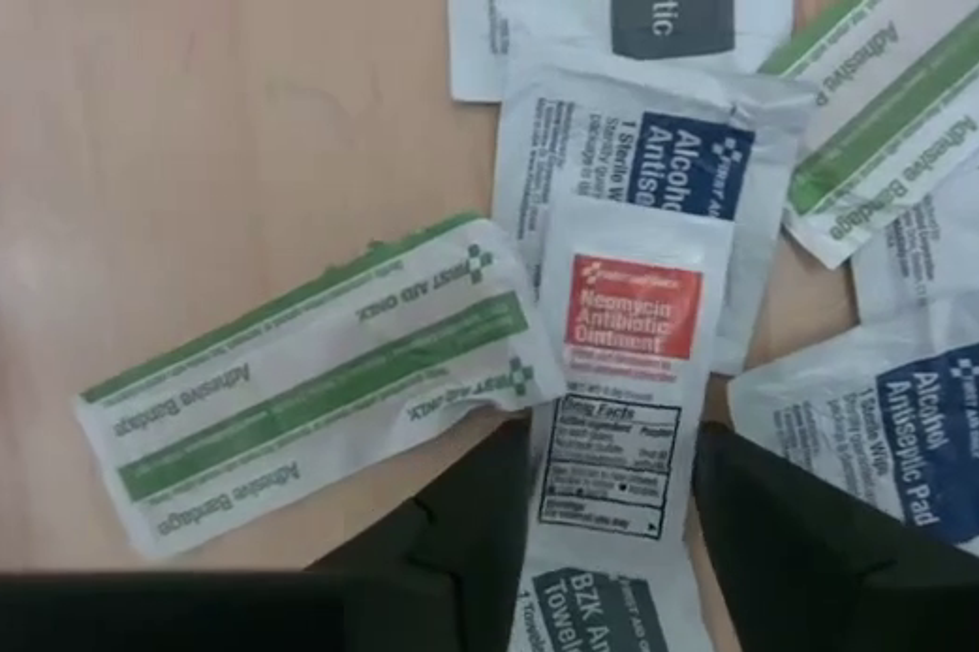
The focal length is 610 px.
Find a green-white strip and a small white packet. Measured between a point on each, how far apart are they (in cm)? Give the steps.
Green-white strip: at (489, 320), depth ≈ 10.2 cm
Small white packet: at (636, 132), depth ≈ 9.7 cm
Offset across the image ≈ 3.8 cm
Depth offset = 10.2 − 9.7 = 0.5 cm
Total distance = √(offset across the image² + depth offset²) = √(3.8² + 0.5²) = 3.8 cm
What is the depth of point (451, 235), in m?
0.100
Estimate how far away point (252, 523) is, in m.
0.109
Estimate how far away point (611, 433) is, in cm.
10.4
